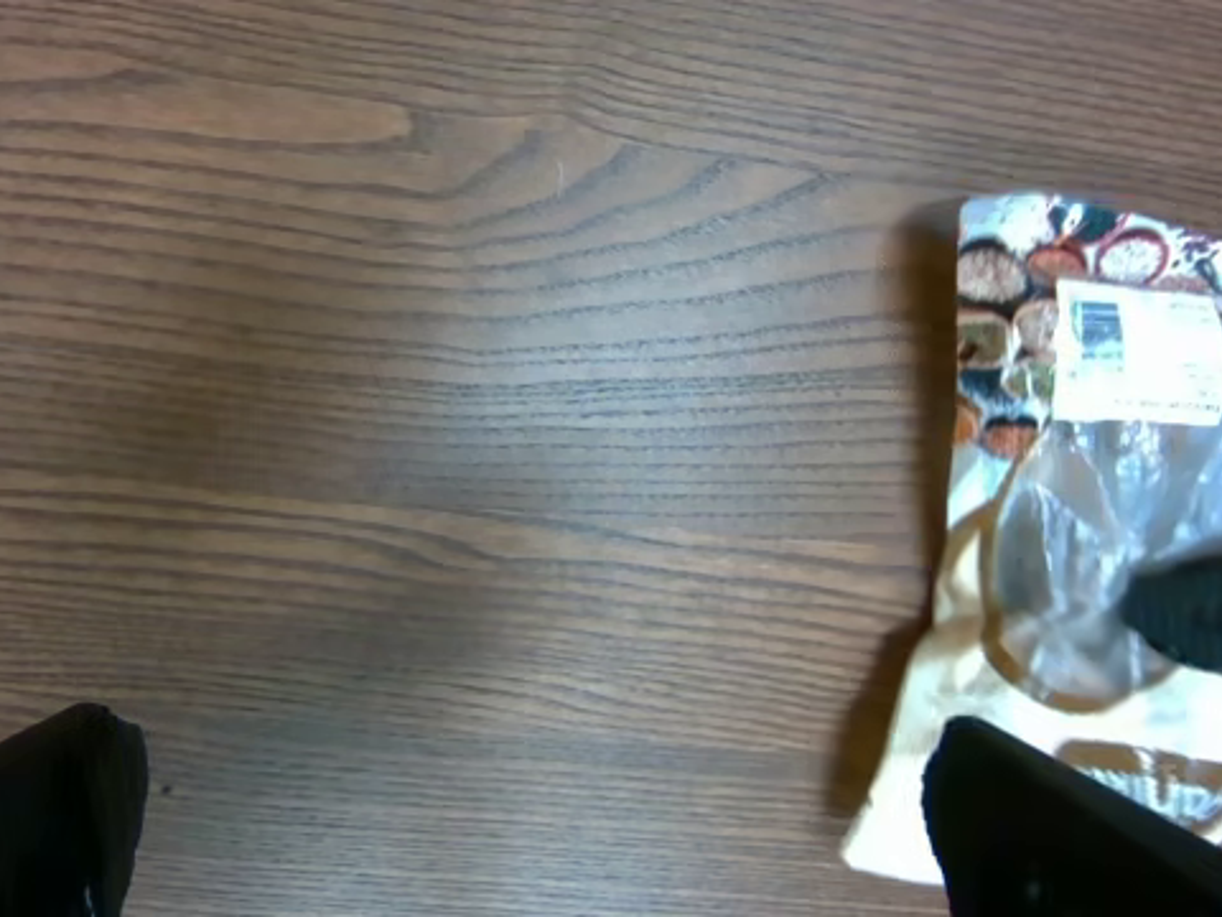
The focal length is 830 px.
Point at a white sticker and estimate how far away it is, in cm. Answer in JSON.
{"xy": [1134, 350], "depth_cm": 25.3}
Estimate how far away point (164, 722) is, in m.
0.260
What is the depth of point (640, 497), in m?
0.269
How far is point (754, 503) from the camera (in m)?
0.273
